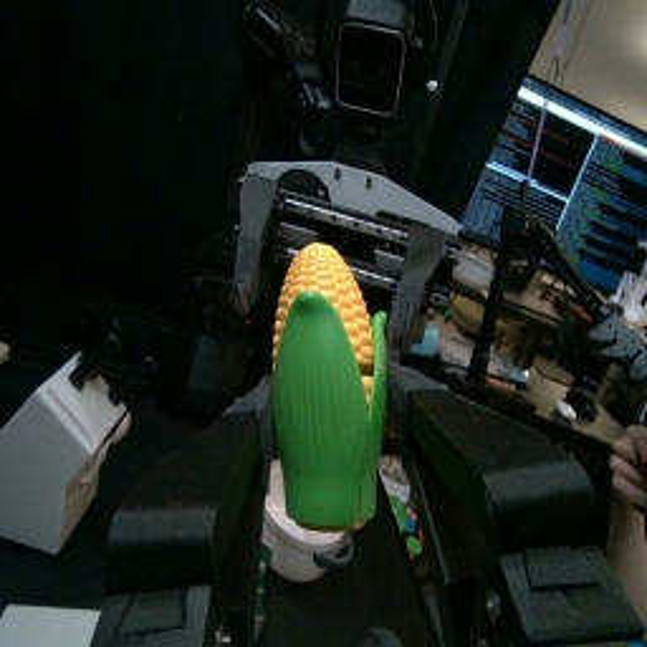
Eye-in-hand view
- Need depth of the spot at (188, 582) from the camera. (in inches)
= 2.7
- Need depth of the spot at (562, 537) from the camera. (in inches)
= 2.8
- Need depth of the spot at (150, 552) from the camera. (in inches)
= 2.7
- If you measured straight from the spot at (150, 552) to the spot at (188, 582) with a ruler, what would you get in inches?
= 0.3
